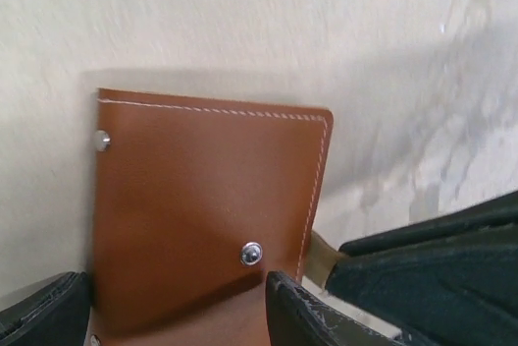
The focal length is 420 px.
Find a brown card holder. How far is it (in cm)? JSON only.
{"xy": [211, 165], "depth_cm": 13.8}
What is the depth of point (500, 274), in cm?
11.5
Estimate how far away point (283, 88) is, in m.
0.17
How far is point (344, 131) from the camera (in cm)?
18.7
